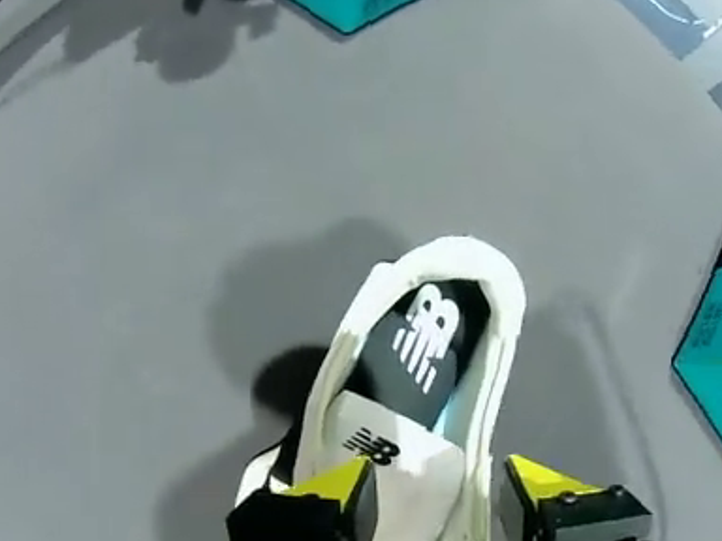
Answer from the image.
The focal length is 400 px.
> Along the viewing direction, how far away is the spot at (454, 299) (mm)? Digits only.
224
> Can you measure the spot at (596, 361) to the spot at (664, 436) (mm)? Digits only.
109
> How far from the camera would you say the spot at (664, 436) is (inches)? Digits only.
9.7
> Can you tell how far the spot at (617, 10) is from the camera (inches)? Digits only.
13.9
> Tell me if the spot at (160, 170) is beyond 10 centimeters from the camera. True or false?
true
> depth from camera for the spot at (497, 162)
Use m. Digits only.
0.287
